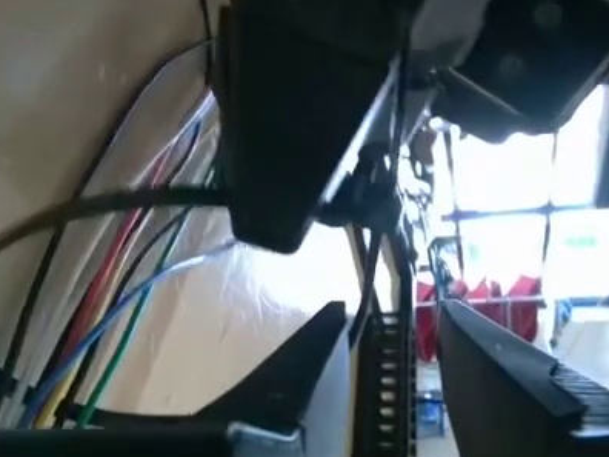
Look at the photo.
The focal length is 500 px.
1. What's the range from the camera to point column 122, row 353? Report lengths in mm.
162 mm
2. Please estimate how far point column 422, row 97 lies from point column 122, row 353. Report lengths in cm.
12.1 cm
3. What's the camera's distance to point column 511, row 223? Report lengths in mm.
3594 mm
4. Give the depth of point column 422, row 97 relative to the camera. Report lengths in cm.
13.5 cm
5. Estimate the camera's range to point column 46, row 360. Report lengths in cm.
13.5 cm
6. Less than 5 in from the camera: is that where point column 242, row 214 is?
yes
